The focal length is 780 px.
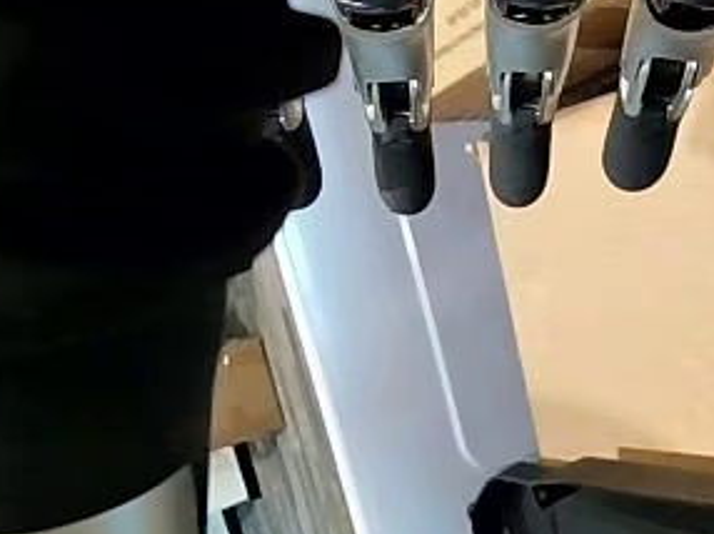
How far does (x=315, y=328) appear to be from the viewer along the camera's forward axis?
1.558 ft

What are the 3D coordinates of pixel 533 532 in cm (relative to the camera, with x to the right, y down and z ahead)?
(10.4, 15.8, 44.8)

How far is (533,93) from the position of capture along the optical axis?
155mm

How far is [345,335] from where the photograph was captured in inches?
18.84

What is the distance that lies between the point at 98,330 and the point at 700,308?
1.083ft

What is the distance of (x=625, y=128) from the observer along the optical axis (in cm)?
15.8

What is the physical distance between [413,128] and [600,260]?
0.826 ft

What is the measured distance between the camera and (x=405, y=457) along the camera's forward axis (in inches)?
19.37

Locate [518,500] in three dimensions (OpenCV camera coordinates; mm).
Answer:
(96, 141, 456)

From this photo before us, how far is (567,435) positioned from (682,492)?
0.357 ft

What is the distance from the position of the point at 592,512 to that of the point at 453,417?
0.412 feet

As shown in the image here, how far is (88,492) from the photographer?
2.62 inches

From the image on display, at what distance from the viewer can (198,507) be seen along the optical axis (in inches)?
3.00

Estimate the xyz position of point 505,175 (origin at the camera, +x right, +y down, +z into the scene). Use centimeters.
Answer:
(3.5, -2.1, 18.2)

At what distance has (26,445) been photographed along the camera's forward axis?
0.063m

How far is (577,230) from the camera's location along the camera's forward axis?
0.398m

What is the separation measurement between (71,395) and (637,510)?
354 millimetres
